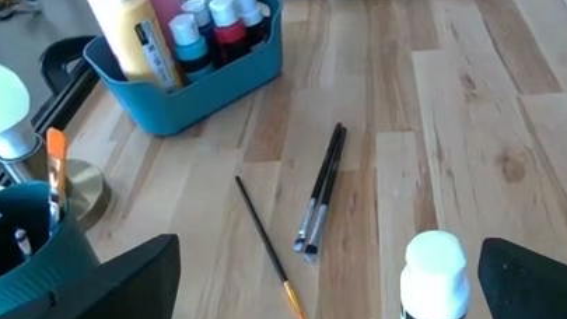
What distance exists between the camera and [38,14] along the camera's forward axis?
3425 mm

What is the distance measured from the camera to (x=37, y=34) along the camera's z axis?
10.325 ft

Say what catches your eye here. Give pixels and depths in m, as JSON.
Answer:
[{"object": "bin", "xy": [202, 102], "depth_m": 0.486}, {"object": "lone pot", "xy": [433, 302], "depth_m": 0.212}, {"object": "brushes", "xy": [317, 190], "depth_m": 0.385}]

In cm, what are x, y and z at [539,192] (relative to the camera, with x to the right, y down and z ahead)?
(19.7, 2.5, 34.3)

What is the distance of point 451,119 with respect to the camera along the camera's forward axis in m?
0.427

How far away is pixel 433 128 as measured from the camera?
42.4cm

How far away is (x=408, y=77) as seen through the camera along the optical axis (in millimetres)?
493

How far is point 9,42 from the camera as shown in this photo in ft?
10.276

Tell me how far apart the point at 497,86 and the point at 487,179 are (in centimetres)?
13.5

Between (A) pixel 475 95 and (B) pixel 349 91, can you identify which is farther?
(B) pixel 349 91

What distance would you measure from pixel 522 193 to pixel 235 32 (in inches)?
12.42

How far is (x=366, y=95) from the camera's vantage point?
1.578ft

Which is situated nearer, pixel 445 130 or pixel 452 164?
pixel 452 164

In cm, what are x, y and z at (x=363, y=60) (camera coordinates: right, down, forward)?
(9.3, -11.5, 53.5)

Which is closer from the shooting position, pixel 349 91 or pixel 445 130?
pixel 445 130

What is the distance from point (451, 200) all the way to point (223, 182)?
0.200 meters

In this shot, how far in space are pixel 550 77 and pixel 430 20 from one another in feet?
0.587

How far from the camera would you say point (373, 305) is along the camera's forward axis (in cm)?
29.9
